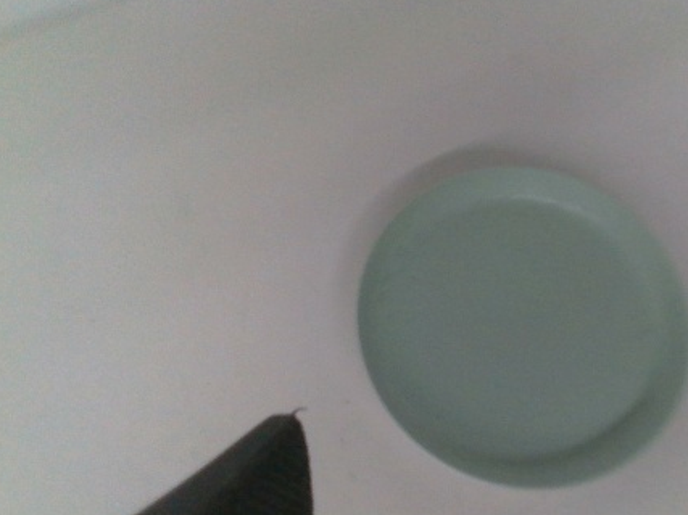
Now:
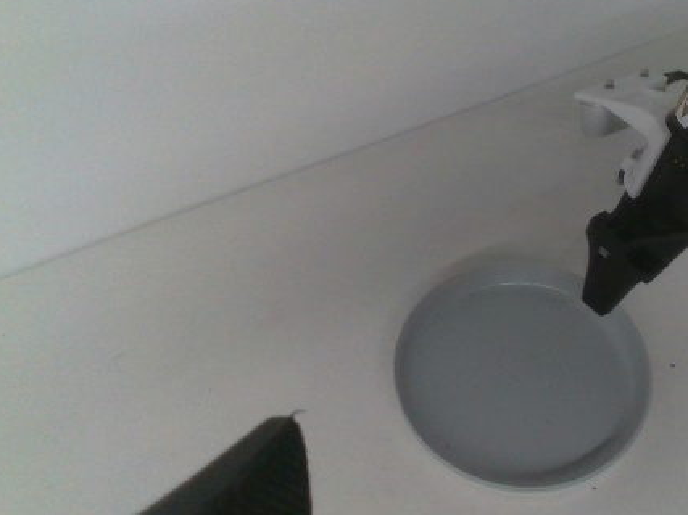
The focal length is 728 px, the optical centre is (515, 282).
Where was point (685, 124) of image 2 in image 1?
moved
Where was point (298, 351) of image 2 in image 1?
[225, 283]
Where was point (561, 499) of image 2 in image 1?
[576, 490]
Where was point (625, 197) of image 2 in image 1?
moved
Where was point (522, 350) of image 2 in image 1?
[526, 288]
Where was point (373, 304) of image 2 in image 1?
[324, 216]
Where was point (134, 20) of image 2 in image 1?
out of view
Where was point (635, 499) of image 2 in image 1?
[665, 488]
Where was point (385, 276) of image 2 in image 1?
[340, 173]
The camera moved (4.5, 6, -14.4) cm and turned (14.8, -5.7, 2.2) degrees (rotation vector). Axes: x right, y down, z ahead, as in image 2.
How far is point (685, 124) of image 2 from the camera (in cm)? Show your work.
Match in image 1: it moved, so can't triangulate
Estimated depth ≈ 41.0 cm
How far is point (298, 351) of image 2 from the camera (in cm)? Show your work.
Match in image 1: (225, 283)
Lens distortion: small
With the camera's turn undone = (225, 283) rotated by (-14.8, 5.7, -2.2) degrees = (301, 482)
Disparity in y = 482 - 351 = 131 px
Pixels from centre = 482 - 282 = 200 px
Depth = (focal length * move down - pixels from centre * move ahead) / disparity = (728 * 6 - 200 * (-14.4)) / 131 = (4368 - (-2880)) / 131 = 7248 / 131 = 55.3 cm
